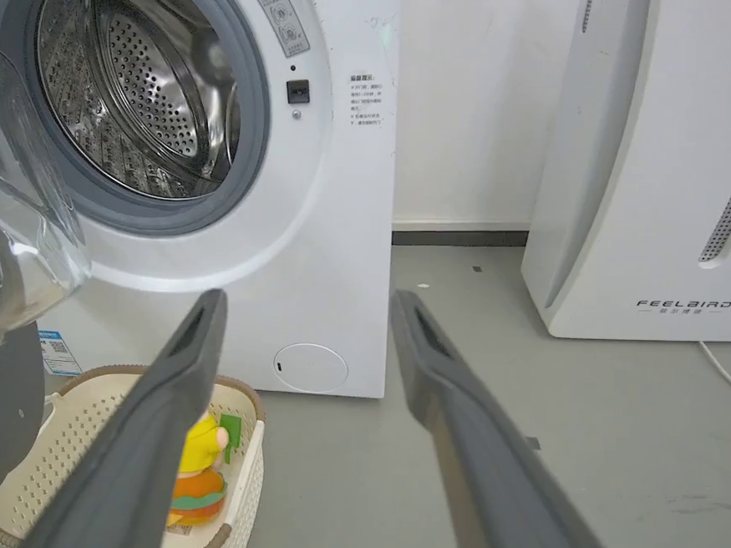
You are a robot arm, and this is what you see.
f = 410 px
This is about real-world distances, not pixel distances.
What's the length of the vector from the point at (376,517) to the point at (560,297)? It's about 0.47 meters.
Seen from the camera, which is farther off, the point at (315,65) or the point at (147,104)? The point at (147,104) is the farther one.
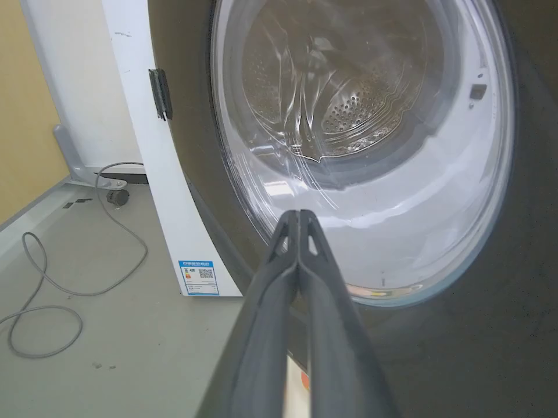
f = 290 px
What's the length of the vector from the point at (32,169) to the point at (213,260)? It's about 0.71 meters.
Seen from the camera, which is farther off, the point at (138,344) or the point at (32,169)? The point at (32,169) is the farther one.
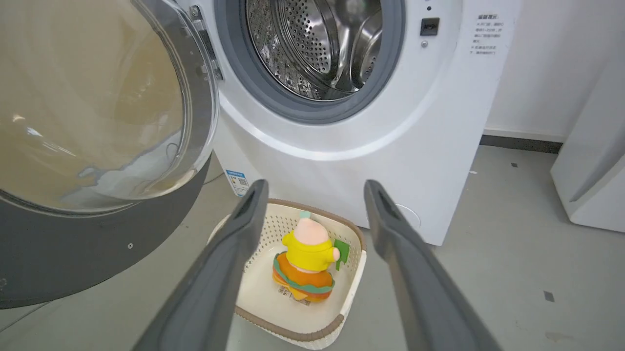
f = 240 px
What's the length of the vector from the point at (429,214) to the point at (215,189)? It's about 0.72 meters.
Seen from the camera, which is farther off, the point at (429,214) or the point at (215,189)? The point at (215,189) is the farther one.
